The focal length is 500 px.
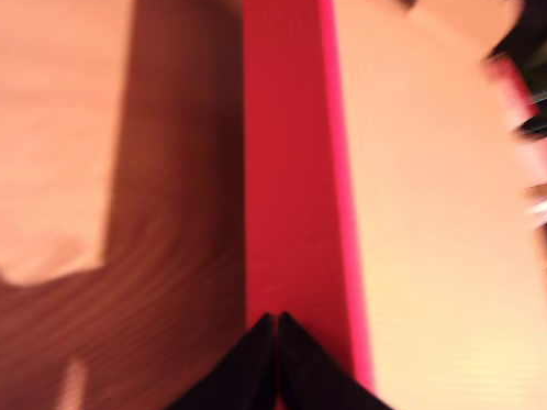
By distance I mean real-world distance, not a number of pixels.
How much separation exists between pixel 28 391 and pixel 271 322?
10.4 centimetres

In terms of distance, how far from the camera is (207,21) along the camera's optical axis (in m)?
0.311

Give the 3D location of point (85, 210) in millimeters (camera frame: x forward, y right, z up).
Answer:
(208, -79, -2)

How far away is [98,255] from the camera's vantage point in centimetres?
20.8

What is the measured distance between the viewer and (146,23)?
0.267 metres

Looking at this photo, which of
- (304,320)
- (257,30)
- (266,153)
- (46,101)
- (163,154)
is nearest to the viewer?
(304,320)

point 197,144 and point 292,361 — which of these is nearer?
point 292,361

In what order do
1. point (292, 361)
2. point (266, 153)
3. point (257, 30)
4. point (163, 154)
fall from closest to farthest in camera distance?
point (292, 361), point (266, 153), point (257, 30), point (163, 154)

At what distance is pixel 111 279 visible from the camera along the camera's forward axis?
21.0cm

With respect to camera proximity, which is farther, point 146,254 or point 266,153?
point 146,254

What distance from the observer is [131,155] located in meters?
0.235

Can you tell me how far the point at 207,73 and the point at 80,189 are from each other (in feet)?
0.399

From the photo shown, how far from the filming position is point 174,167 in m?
0.256

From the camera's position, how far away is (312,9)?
15.4cm

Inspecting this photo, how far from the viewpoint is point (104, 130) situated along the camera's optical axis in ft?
0.746

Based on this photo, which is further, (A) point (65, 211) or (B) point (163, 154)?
(B) point (163, 154)

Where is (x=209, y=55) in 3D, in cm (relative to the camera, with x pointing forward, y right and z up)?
(30.3, -3.9, 9.0)

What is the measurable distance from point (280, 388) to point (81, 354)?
108 millimetres

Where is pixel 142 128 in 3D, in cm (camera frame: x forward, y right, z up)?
(24.5, -6.5, 3.8)

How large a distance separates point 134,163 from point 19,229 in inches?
2.58

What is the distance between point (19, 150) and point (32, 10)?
6.5cm

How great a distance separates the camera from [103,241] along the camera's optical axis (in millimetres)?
211
